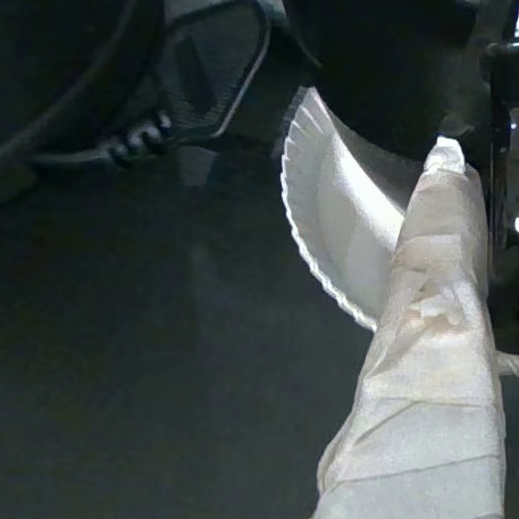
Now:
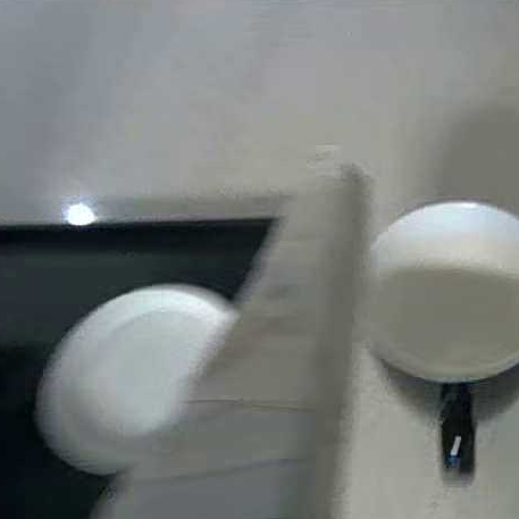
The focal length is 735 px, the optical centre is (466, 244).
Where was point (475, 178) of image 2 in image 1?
out of view
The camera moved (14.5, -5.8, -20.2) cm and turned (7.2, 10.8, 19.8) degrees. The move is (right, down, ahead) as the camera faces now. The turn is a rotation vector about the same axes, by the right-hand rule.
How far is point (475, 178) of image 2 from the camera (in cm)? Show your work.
Match in image 1: out of view, so can't triangulate
Depth: about 46.8 cm
